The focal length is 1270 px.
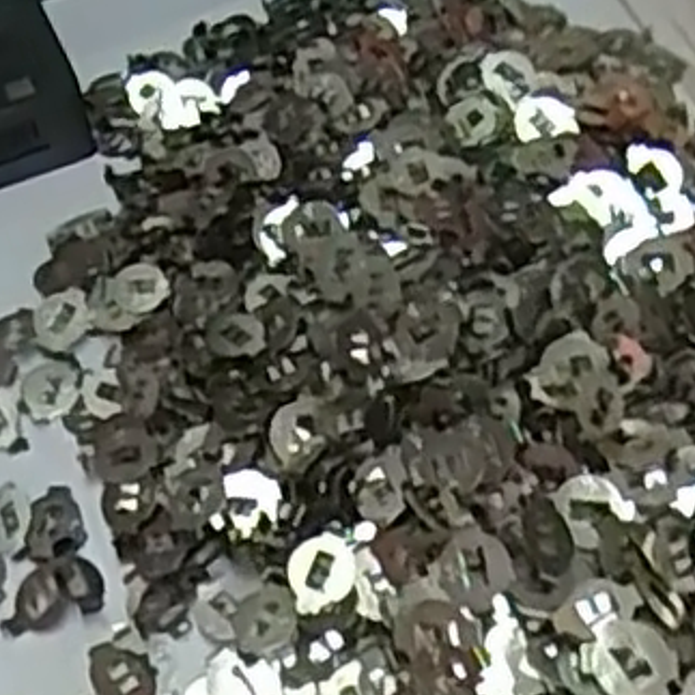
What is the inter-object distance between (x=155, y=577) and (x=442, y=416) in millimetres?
87

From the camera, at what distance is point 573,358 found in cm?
33.9

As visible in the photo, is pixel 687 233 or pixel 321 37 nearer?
pixel 687 233

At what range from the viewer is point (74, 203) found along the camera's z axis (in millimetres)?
421

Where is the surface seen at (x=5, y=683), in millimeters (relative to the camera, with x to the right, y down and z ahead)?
(-87, 85, 325)

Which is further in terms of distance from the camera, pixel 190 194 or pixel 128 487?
pixel 190 194

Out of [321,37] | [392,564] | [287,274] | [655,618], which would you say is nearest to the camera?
[655,618]

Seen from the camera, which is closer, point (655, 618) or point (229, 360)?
point (655, 618)

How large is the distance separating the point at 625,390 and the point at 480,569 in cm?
6.6

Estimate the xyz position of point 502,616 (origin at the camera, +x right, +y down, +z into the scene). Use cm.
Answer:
(3.6, 6.3, 30.4)

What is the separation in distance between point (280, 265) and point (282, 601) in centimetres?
10.1

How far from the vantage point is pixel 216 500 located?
345mm

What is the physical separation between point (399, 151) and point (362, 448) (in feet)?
0.339

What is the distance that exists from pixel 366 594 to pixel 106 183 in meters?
0.176

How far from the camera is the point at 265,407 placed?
34.5cm

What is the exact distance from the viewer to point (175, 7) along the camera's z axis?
480 millimetres

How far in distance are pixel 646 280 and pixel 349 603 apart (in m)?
0.131

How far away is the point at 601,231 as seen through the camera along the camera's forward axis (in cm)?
37.9

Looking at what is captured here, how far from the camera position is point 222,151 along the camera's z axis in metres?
0.404

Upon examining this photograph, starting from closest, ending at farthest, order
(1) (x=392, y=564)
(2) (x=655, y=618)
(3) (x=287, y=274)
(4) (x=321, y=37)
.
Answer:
(2) (x=655, y=618)
(1) (x=392, y=564)
(3) (x=287, y=274)
(4) (x=321, y=37)

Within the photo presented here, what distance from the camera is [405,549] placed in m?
0.325

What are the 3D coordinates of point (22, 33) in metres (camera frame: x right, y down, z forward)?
(-0.109, -0.105, 0.414)

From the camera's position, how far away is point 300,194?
38.1 cm
